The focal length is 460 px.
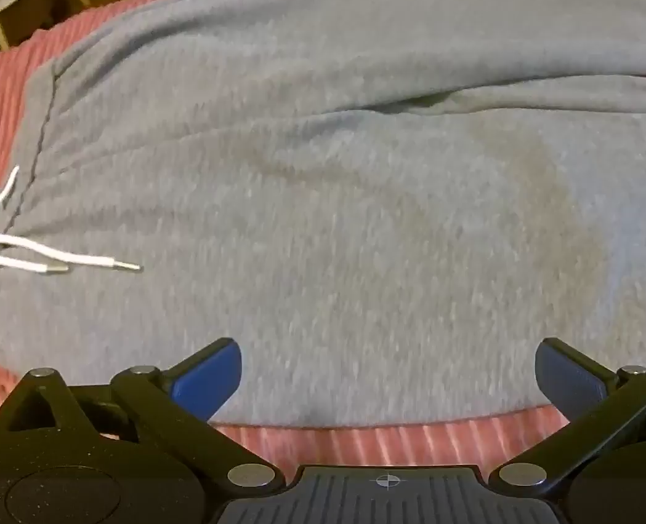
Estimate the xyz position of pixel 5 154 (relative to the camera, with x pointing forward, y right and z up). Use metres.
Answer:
(0.396, -0.343, 0.103)

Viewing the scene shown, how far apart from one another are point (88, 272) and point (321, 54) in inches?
10.27

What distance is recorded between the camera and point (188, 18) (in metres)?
0.429

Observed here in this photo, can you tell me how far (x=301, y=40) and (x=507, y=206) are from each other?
0.818 feet

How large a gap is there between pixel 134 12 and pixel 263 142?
0.292 meters

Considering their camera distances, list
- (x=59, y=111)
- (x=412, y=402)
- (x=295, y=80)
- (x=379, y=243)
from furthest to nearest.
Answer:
(x=59, y=111), (x=295, y=80), (x=379, y=243), (x=412, y=402)

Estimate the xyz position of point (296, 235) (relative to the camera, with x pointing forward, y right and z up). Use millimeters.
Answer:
(303, -17, 17)

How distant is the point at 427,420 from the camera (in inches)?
9.60

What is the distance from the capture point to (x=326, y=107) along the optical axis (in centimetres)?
34.0

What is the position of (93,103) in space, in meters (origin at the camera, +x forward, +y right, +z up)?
(0.398, -0.231, 0.149)

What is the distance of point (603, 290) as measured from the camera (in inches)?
9.87

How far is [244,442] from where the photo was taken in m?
0.254

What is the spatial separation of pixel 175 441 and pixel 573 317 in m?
0.248

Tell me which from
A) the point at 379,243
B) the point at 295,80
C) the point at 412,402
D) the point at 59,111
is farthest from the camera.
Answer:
the point at 59,111

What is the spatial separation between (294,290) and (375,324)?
54 mm

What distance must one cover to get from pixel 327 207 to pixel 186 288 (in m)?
0.109

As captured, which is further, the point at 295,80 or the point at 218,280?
the point at 295,80

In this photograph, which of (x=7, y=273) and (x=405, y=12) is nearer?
(x=7, y=273)

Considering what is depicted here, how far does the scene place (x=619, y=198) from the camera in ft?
0.918

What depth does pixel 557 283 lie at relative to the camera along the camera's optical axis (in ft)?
0.855

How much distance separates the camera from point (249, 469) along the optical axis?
0.067 m

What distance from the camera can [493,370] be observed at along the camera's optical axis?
0.249 m

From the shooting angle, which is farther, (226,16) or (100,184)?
(226,16)
